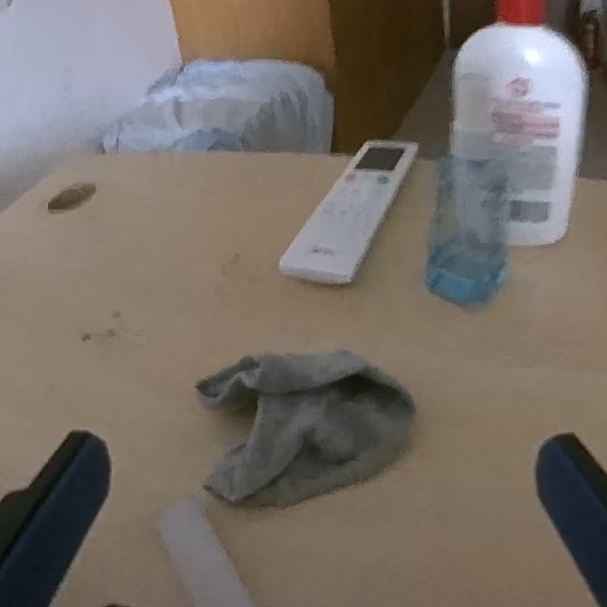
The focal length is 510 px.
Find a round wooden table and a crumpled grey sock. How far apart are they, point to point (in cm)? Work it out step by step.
Round wooden table: pixel (446, 597), depth ≈ 16.2 cm
Crumpled grey sock: pixel (313, 426), depth ≈ 20.3 cm
Difference in the image plane ≈ 7.8 cm
Depth difference = 20.3 - 16.2 = 4.1 cm
Distance = √(difference in the image plane² + depth difference²) = √(7.8² + 4.1²) = 8.8 cm
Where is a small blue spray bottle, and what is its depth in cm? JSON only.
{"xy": [467, 231], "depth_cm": 26.1}
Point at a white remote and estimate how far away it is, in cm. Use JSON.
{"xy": [351, 214], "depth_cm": 34.1}
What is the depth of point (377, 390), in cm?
21.6
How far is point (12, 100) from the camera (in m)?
1.053
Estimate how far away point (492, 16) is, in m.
3.223
